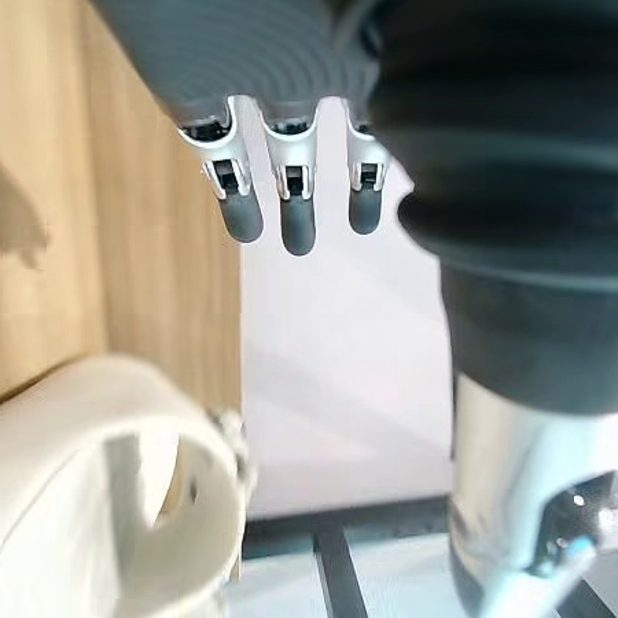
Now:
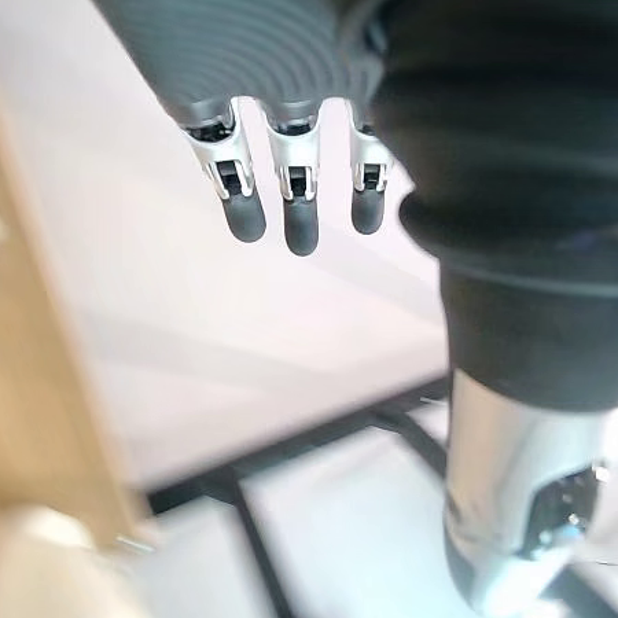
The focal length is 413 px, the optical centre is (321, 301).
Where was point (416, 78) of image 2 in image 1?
on the gripper
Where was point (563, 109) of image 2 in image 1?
on the gripper
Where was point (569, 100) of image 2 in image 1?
on the gripper
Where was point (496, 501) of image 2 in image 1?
on the gripper
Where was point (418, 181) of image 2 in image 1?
on the gripper
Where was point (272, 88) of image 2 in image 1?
on the gripper
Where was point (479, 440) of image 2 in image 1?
on the gripper
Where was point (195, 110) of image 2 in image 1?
on the gripper
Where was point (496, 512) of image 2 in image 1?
on the gripper
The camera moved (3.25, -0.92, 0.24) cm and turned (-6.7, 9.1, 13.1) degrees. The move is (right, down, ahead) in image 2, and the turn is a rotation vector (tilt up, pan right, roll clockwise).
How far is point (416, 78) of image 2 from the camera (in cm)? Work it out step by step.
Match in image 1: it moves with the camera, so can't triangulate
Depth by eye ≈ 5.1 cm
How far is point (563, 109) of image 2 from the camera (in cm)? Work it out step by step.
Match in image 1: it moves with the camera, so can't triangulate
Depth by eye ≈ 4.3 cm
